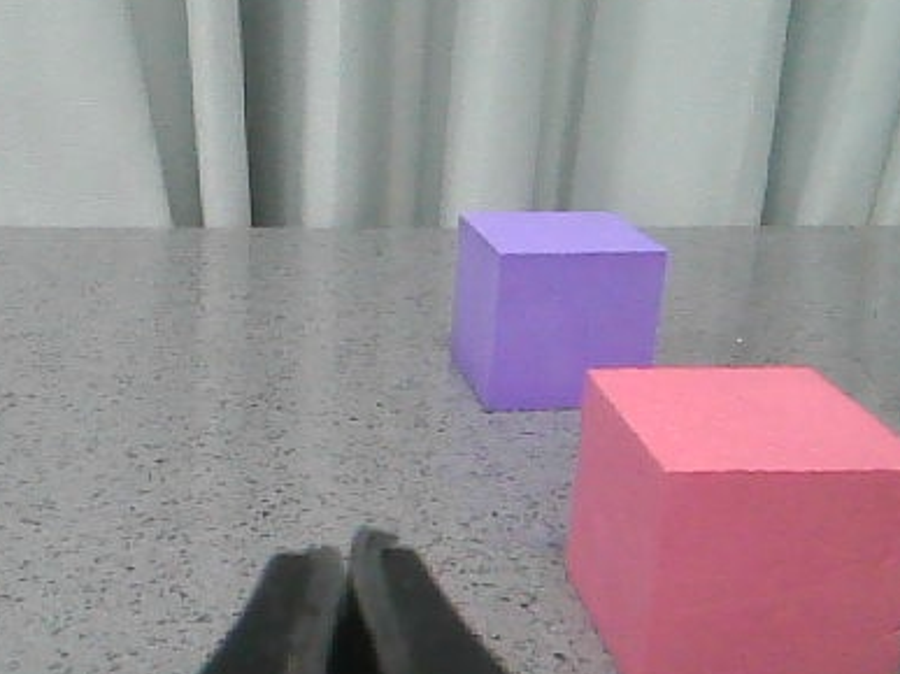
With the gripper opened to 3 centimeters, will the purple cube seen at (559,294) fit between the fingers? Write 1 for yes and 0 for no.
0

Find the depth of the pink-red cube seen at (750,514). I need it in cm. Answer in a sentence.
The range from the camera to the pink-red cube seen at (750,514) is 24.2 centimeters.

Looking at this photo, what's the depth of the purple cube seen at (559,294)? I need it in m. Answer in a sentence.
The camera is separated from the purple cube seen at (559,294) by 0.399 meters.

